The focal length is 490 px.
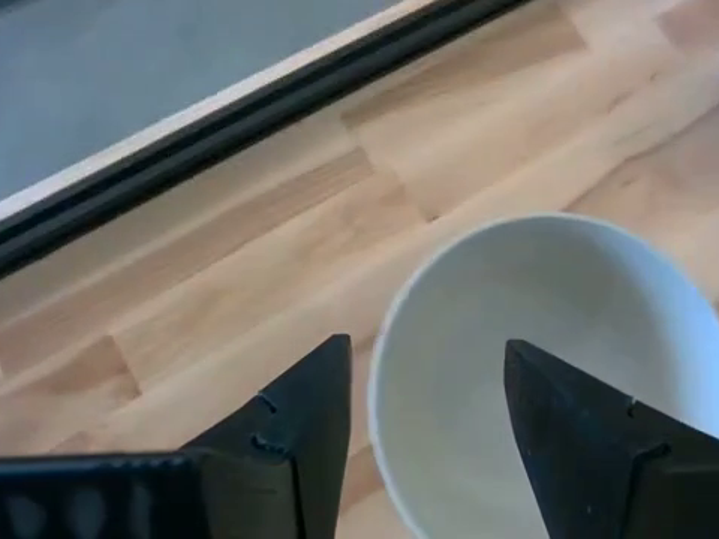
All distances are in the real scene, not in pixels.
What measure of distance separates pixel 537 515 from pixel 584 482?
0.733ft

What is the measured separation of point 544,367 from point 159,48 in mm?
1417

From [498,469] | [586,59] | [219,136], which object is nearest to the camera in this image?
[498,469]

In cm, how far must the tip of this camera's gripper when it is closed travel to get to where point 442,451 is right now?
17.7

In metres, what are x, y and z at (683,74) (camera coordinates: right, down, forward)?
(0.222, -0.134, 0.317)

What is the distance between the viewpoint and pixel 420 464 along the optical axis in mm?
262

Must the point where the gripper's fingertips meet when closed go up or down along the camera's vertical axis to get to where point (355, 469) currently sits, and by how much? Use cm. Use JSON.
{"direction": "down", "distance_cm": 8.9}

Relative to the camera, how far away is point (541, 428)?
84 millimetres

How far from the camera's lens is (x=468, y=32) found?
1.056 feet

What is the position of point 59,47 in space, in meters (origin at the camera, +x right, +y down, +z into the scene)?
(-0.756, -0.561, 1.265)

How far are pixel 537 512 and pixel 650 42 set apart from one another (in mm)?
315

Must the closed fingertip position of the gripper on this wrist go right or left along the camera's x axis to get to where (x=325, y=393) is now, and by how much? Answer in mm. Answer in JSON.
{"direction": "left", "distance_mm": 22}

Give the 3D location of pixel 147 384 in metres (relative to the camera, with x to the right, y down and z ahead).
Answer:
(-0.116, 0.063, 0.272)

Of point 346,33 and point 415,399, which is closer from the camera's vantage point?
point 415,399

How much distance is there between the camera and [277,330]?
0.915ft

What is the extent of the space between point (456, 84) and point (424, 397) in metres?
0.20

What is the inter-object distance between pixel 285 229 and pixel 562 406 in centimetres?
23.4

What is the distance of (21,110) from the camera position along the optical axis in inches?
48.34

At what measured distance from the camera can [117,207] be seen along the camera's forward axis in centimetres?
28.9

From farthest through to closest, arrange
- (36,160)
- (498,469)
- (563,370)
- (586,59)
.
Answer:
1. (36,160)
2. (586,59)
3. (498,469)
4. (563,370)

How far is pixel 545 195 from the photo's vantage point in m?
0.30

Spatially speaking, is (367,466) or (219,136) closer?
(367,466)

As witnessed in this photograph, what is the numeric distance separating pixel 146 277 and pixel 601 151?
291 millimetres

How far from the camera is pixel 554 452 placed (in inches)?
3.09

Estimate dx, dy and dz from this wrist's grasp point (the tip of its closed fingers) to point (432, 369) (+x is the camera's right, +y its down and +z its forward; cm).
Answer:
(2.5, 3.7, 16.6)

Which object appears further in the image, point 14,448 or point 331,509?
point 14,448

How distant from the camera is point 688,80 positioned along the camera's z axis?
31.6 centimetres
